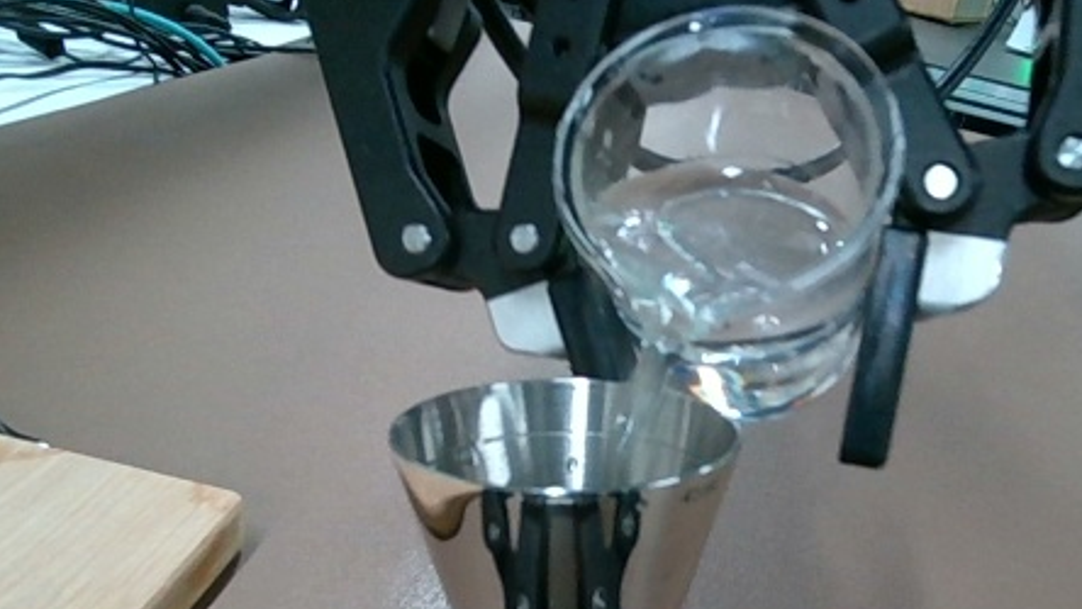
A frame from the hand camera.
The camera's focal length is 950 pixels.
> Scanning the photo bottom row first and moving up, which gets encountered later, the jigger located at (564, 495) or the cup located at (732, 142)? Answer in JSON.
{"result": "the cup"}
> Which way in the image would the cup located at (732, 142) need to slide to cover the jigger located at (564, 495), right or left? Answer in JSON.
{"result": "left"}
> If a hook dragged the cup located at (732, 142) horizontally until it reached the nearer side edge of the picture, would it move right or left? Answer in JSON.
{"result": "right"}
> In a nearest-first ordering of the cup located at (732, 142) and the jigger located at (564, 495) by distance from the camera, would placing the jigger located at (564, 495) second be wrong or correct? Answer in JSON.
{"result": "wrong"}
